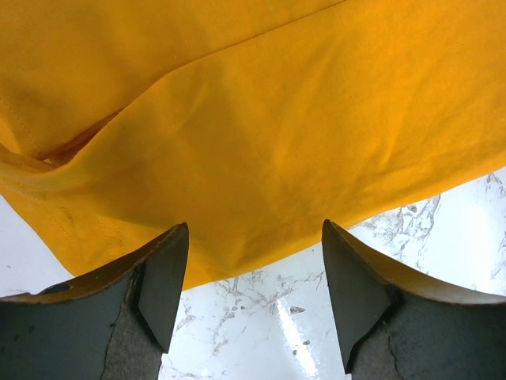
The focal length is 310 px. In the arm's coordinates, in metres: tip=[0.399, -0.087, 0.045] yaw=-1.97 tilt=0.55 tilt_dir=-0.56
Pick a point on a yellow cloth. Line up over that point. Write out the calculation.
Yellow cloth: pixel (248, 120)
Where the gripper would land: (249, 206)
Offset right in the image ≈ 0.000 m
Offset up in the image ≈ 0.049 m
Image right, in the arm's axes = (cos(yaw), sin(yaw)) = (cos(-1.97), sin(-1.97)) = (-0.389, -0.921)
Image up, in the arm's axes = (-sin(yaw), cos(yaw)) = (0.921, -0.389)
Move = offset right × image right + offset up × image up = 0.000 × (-0.389, -0.921) + 0.049 × (0.921, -0.389) = (0.045, -0.019) m
New position = tip + move = (0.399, -0.087) + (0.045, -0.019) = (0.444, -0.106) m
Distance to move = √(0.045² + (-0.019)²) = 0.049 m
Already lined up (within 0.02 m)? 0.049 ≥ 0.02, so no
